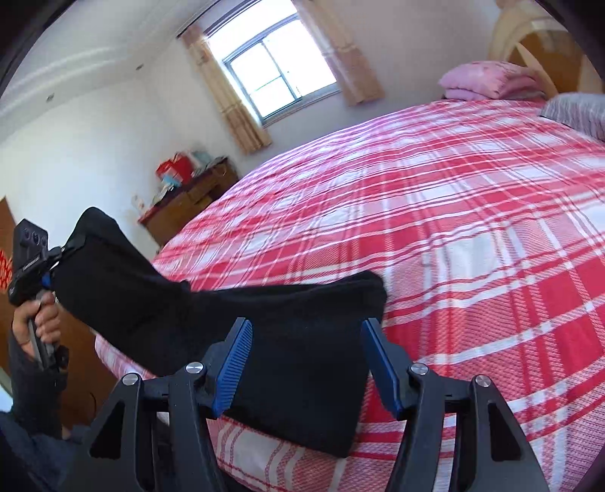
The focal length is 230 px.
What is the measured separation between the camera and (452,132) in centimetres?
43.3

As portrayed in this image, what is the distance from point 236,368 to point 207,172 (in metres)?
2.602

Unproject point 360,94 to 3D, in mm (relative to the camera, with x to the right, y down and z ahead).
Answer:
(482, -1434, 1596)

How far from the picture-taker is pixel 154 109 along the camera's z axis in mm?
2105

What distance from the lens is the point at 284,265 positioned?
30.9cm

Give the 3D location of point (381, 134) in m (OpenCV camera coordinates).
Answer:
(0.275, -0.450, 0.713)

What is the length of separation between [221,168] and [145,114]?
1.403 metres

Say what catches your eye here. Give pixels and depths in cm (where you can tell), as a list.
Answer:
- red plaid bed [435, 235]: 19.8 cm
- wooden desk [189, 201]: 200.9 cm
- black pants [295, 341]

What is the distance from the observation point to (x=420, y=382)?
0.064m

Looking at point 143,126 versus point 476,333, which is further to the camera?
point 143,126

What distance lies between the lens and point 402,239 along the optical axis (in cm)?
22.6

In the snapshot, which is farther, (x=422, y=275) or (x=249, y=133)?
(x=249, y=133)

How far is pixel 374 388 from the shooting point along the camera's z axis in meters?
0.129

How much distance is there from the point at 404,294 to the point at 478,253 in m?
0.071

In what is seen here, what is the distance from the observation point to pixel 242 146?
2268 mm

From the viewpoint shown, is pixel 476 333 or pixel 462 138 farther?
pixel 462 138

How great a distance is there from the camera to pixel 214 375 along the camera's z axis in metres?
0.071

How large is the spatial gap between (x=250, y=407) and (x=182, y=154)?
297.4cm
